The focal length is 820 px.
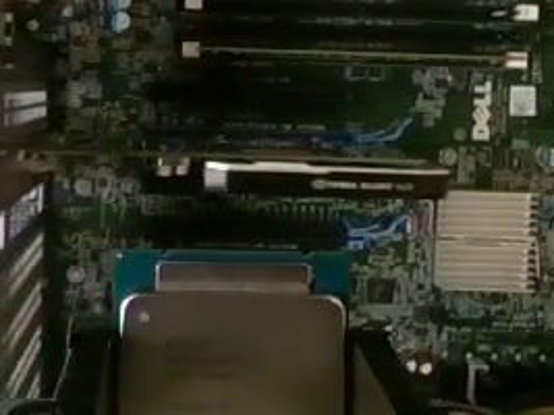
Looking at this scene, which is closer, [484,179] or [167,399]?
[167,399]

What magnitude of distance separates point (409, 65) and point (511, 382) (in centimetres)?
14.9

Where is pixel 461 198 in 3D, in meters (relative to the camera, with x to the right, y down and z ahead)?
(0.081, -0.005, 0.380)

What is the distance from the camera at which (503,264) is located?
387 millimetres

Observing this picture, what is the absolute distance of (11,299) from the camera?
28.7 cm

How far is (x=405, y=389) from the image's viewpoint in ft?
0.457

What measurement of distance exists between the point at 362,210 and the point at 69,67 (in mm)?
146

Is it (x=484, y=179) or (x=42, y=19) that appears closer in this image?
(x=42, y=19)

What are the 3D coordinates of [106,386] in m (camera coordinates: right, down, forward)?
(-0.030, 0.031, 0.145)

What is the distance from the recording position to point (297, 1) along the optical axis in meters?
0.358

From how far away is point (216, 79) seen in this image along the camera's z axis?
1.185 feet

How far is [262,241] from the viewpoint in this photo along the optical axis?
1.234ft

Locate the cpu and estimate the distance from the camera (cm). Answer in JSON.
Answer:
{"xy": [229, 386], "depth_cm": 16.1}

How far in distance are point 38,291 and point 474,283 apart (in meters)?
0.193

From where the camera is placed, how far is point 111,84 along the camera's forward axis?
357 mm

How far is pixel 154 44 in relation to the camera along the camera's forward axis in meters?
0.356

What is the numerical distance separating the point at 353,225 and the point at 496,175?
2.77 inches

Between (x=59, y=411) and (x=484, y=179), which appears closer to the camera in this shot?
(x=59, y=411)
